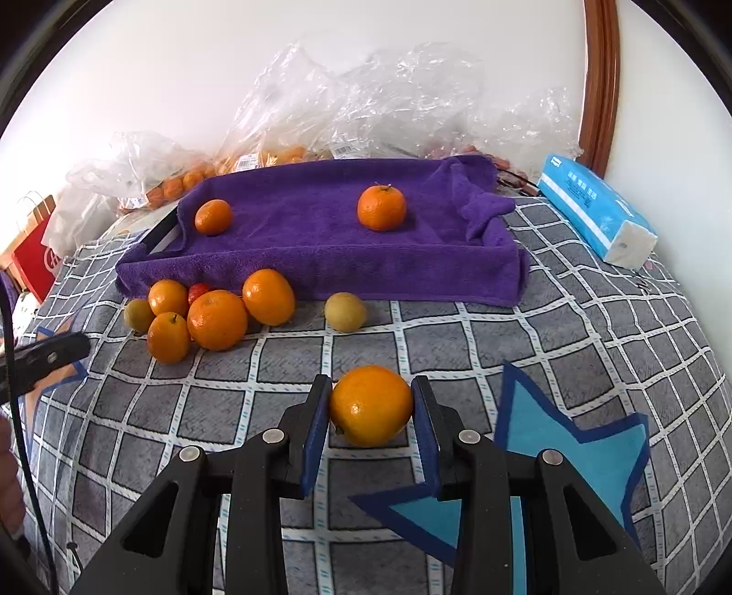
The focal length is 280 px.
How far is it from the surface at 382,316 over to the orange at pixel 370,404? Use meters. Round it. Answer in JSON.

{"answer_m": 0.08}

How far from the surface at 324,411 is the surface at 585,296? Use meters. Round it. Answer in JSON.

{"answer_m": 0.20}

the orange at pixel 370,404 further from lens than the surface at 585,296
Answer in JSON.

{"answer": false}

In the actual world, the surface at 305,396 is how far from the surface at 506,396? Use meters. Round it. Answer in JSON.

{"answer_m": 0.10}

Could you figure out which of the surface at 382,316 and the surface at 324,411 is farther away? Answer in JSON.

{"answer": "surface at 382,316"}

